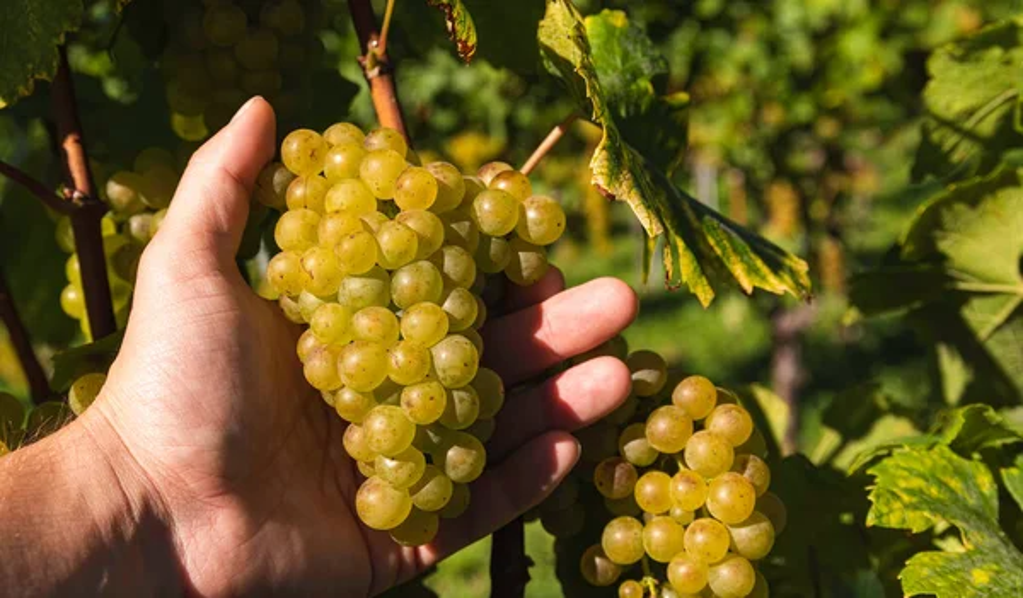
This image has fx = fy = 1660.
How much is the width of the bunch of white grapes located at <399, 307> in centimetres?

8.8 centimetres

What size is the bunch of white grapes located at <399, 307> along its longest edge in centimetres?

14.0 centimetres

